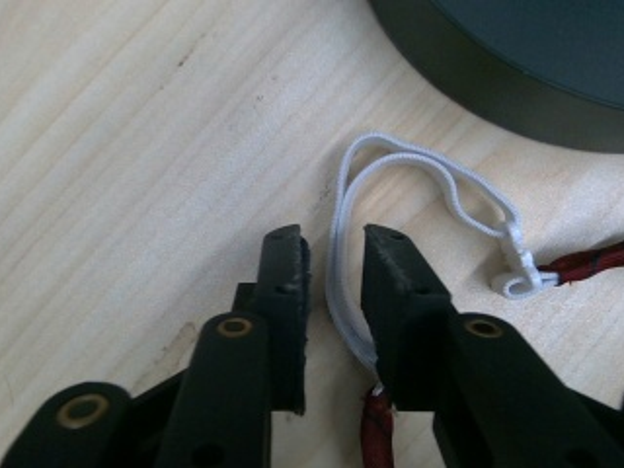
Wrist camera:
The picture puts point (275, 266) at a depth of 3 in.
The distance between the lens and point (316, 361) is 5 in.
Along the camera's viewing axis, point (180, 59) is 5 in out.
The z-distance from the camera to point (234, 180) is 5 in.
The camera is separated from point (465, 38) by 4 in.
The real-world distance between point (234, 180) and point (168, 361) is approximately 2 in.
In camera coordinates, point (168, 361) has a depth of 5 in.
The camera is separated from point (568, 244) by 5 in.
